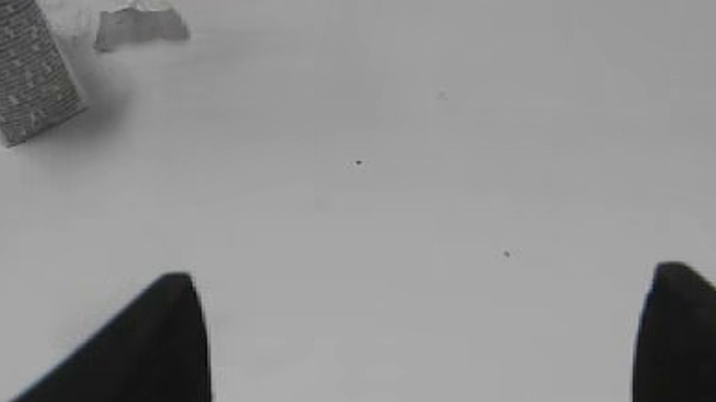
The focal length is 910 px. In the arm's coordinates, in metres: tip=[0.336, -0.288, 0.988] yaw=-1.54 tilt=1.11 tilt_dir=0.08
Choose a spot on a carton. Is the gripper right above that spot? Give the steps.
Carton: at (4, 26)
Spot straight below the gripper: below the picture
Gap right in the picture ≈ -0.181 m
Gap up in the picture ≈ 0.220 m
Picture right, in the arm's axes = (cos(yaw), sin(yaw)) = (cos(-1.54), sin(-1.54)) = (0.031, -1.000)
Picture up, in the arm's axes = (-sin(yaw), cos(yaw)) = (1.000, 0.031)
Move = gap right × picture right + gap up × picture up = -0.181 × (0.031, -1.000) + 0.220 × (1.000, 0.031) = (0.214, 0.188) m
New position = tip + move = (0.336, -0.288) + (0.214, 0.188) = (0.550, -0.100) m
Length of the move = √(0.214² + 0.188²) = 0.285 m
Lined up (within 0.02 m)? 0.285 ≥ 0.02, so no
